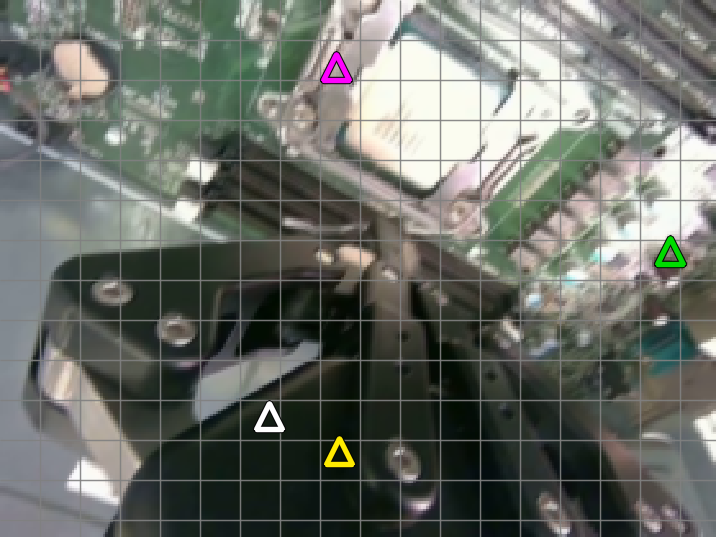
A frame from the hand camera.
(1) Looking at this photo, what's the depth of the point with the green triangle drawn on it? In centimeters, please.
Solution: 17.9 cm
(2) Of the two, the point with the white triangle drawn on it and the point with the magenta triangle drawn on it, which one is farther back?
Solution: the point with the magenta triangle drawn on it
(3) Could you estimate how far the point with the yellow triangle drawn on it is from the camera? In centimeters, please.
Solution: 6.8 cm
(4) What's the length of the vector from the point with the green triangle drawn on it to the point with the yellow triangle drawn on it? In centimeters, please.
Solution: 17.5 cm
